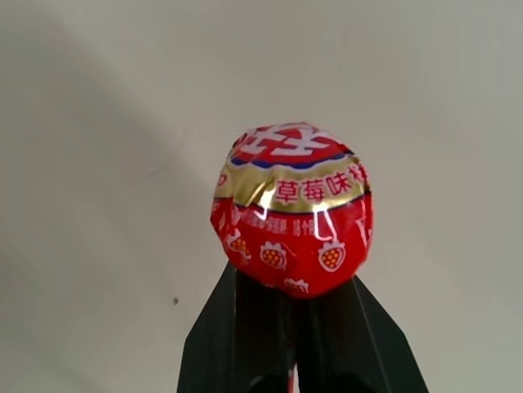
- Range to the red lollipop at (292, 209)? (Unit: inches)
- 2.5 inches
